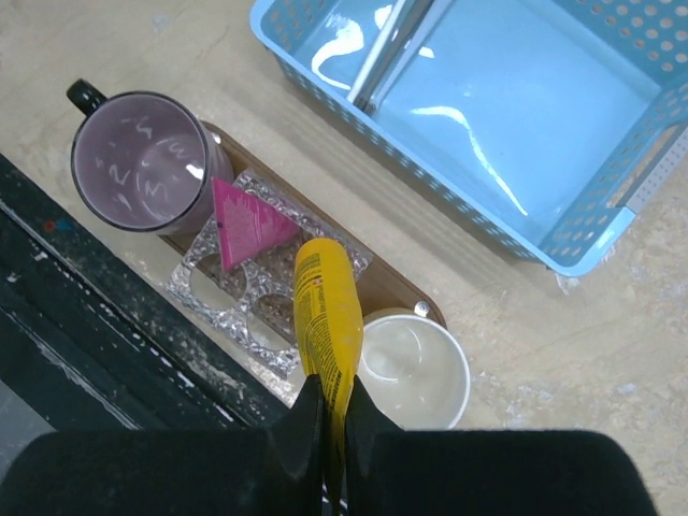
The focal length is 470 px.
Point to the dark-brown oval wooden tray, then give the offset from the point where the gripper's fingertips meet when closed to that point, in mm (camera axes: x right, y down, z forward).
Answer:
(387, 287), offset (37, -14, 229)

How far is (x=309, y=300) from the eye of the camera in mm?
167

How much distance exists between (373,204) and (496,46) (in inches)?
6.74

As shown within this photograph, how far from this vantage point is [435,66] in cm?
40.1

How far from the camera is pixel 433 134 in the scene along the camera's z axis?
401 mm

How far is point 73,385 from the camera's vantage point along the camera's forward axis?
0.402 m

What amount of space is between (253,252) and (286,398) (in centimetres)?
18.9

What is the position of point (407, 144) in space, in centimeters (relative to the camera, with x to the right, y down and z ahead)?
(5.5, -9.7, 40.1)

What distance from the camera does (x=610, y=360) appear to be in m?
0.400

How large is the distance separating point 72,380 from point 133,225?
0.191 m

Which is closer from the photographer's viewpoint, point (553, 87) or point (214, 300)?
point (214, 300)

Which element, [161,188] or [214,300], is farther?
[161,188]

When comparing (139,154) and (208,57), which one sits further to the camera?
(208,57)

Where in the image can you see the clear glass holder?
(228,306)

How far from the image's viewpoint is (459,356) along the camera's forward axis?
274mm

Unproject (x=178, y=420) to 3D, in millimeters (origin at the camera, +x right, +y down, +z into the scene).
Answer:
(-145, 143, 404)

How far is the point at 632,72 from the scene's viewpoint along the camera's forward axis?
1.304 ft

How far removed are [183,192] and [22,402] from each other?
0.238 m

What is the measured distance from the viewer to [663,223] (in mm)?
400
